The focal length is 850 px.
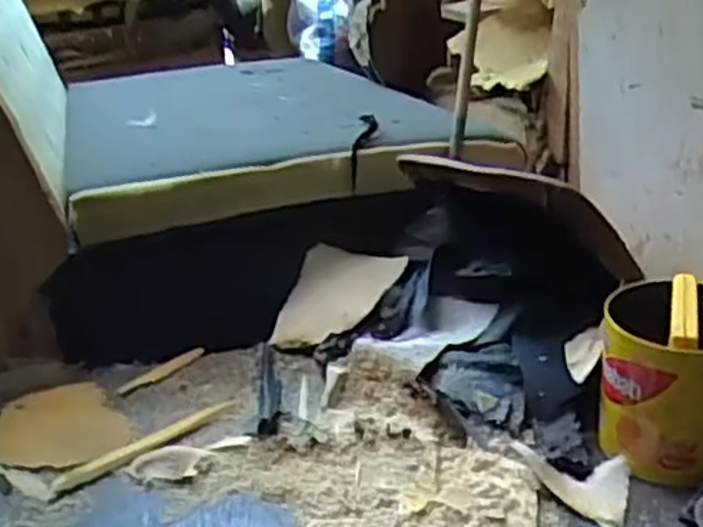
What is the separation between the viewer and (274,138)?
55.30 inches

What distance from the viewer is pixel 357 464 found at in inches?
34.95

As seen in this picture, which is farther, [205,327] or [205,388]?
[205,327]

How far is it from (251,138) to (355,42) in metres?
0.487

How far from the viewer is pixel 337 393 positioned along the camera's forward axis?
1006 mm

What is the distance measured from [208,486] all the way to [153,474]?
68 millimetres

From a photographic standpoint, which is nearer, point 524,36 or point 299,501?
point 299,501

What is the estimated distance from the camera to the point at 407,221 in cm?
124.8

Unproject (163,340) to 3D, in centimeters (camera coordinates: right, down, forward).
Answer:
(-28.4, 11.6, 127.7)

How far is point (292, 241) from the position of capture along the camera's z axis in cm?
124.0

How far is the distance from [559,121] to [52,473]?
912 millimetres

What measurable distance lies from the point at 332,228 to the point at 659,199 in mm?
461

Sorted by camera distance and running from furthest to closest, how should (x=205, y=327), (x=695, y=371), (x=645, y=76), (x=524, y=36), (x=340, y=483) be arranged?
(x=524, y=36) > (x=205, y=327) > (x=645, y=76) > (x=340, y=483) > (x=695, y=371)

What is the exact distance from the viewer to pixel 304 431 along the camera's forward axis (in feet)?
3.117

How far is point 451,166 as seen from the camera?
1020 millimetres

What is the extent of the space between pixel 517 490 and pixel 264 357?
0.413 meters

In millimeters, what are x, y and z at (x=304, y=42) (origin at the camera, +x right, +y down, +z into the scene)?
(-130, -606, 2319)

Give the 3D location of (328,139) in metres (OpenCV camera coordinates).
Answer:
(-0.036, -0.195, 1.335)

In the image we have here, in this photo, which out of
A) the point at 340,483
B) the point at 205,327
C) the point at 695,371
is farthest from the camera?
the point at 205,327

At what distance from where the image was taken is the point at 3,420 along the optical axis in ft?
3.324

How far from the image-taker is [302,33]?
233.3 cm

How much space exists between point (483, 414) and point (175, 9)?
66.01 inches

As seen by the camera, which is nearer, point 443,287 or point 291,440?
point 291,440
